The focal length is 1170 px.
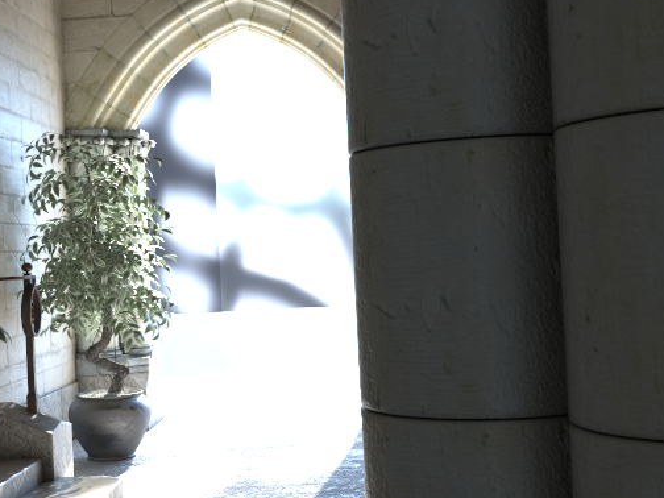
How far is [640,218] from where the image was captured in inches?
32.4

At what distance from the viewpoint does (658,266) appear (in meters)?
0.81

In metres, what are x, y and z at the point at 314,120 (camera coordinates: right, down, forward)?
(-0.13, -0.94, 8.51)

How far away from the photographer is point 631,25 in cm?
82

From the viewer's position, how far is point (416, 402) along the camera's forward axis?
985 millimetres

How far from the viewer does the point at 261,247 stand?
28.0 feet

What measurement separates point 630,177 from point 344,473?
439 cm

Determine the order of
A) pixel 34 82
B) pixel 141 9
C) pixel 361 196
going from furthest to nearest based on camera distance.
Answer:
pixel 141 9, pixel 34 82, pixel 361 196

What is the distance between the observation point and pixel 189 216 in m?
8.54

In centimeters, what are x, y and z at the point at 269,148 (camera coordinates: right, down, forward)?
(-46, -74, 853)

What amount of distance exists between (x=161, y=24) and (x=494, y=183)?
19.5 ft

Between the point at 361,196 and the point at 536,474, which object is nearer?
the point at 536,474

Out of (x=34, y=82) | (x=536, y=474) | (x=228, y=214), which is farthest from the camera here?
(x=228, y=214)

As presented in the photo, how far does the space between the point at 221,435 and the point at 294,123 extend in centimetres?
292

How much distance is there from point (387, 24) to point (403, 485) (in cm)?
39

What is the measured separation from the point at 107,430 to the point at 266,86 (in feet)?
11.8

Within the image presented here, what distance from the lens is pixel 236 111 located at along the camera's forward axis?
8529 millimetres

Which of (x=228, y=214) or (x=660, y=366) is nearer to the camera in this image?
(x=660, y=366)

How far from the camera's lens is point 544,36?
0.96 m

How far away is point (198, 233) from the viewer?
1281cm

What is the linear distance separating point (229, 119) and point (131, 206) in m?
2.80

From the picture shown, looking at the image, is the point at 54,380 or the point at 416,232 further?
the point at 54,380

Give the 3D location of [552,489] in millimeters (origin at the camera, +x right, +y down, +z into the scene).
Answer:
(180, 196, 957)
